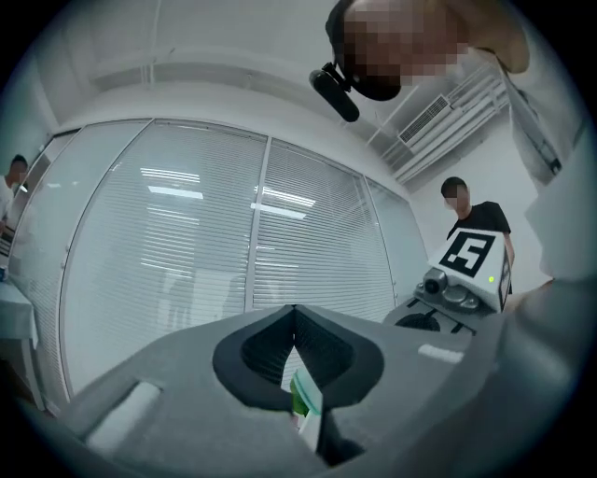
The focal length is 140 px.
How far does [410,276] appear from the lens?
118.2 cm

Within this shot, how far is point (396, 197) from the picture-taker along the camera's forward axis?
173.9 cm

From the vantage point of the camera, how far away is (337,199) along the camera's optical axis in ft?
3.69

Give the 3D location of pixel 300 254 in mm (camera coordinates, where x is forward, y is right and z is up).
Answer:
(796, 13, -96)

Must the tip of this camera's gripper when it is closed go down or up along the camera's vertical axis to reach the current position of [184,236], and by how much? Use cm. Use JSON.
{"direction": "up", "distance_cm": 5.8}

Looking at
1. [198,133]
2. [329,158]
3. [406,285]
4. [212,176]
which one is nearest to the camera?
[212,176]

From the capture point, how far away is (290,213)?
0.88 metres

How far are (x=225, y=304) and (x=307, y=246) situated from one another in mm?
535

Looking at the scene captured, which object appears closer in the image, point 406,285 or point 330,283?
point 330,283

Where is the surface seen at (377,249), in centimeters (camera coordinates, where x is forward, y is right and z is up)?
(109.3, 66.3, -10.2)

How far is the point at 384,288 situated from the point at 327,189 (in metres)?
0.93

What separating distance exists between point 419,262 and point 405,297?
0.63m

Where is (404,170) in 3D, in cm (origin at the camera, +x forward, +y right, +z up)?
(180.3, 168.3, 107.1)

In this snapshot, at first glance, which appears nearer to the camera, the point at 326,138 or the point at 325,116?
the point at 326,138

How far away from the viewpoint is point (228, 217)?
0.71 meters

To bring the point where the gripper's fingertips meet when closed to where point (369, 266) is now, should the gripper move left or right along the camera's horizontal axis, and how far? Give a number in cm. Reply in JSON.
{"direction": "right", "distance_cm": 53.0}

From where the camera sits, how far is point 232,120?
100.9 centimetres

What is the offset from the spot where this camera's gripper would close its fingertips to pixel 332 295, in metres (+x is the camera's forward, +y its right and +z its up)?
(0.667, 0.191, -0.286)

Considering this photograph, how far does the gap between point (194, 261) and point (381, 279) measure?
1.22 metres

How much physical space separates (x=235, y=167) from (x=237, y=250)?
57.9cm

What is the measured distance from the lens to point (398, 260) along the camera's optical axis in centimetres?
117.8

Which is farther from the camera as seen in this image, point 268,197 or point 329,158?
point 329,158

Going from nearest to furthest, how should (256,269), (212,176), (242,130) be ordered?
(256,269), (212,176), (242,130)

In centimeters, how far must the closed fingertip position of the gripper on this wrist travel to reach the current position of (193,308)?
65.1

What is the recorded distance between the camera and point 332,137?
5.266ft

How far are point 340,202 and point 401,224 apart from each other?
3.219 feet

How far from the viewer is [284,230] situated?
81.6cm
